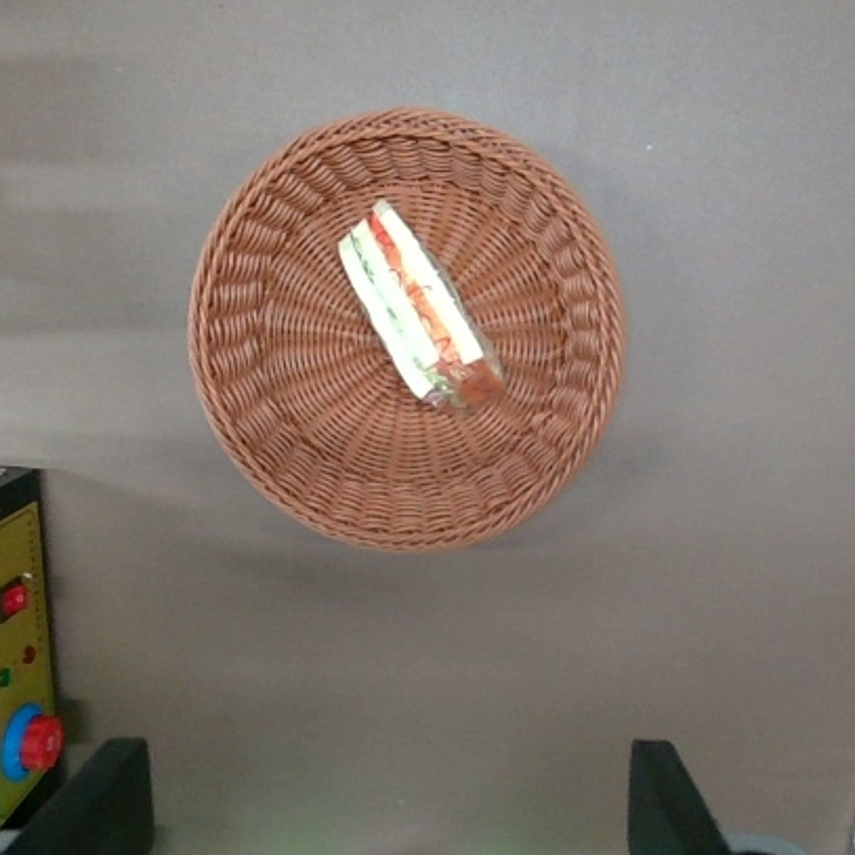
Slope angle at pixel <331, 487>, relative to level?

53°

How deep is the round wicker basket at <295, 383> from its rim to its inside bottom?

5 centimeters

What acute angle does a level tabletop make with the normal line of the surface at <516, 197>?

31°

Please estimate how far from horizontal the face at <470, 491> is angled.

47°

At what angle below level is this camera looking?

78°

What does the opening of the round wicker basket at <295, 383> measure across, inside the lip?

27 centimeters

